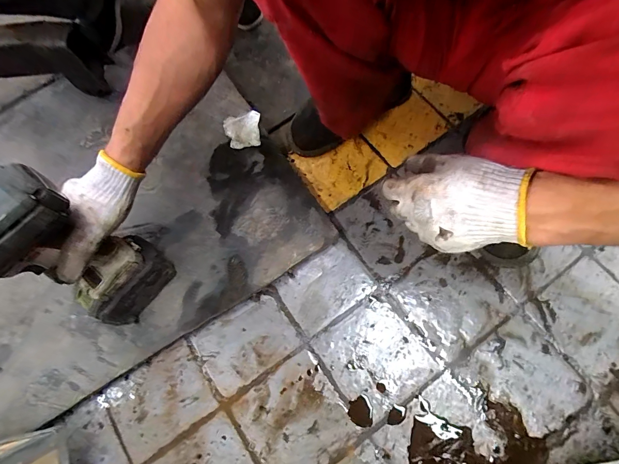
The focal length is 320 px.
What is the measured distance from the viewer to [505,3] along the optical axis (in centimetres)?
33.8

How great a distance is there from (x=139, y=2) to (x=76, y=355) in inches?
33.64

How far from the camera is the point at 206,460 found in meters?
0.471

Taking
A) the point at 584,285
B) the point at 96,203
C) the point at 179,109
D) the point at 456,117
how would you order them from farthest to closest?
the point at 456,117, the point at 584,285, the point at 179,109, the point at 96,203

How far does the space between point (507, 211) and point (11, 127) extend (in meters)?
0.906

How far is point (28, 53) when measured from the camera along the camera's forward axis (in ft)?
1.879

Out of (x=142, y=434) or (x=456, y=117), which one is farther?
(x=456, y=117)

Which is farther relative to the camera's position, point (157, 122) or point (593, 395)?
point (593, 395)

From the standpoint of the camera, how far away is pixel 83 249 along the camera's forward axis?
36.8 cm

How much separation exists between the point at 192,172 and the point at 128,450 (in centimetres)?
46.8

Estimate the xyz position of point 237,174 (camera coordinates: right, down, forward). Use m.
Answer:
(-0.135, -0.107, 0.605)

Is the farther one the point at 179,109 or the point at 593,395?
the point at 593,395

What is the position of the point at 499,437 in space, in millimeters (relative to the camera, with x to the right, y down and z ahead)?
(274, 296, 463)

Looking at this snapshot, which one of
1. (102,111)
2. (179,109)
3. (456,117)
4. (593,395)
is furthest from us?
(102,111)

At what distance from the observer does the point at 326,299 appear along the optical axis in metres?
0.536

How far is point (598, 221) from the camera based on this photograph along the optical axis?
0.256 metres

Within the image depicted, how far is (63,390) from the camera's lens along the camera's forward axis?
0.491 metres

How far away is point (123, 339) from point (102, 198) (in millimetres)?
252

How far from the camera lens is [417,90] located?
65.7cm

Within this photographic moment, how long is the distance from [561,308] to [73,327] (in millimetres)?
788

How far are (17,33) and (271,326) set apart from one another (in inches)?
25.72

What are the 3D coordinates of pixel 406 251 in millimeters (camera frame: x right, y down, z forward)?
(166, 33, 552)

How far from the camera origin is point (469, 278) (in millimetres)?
533
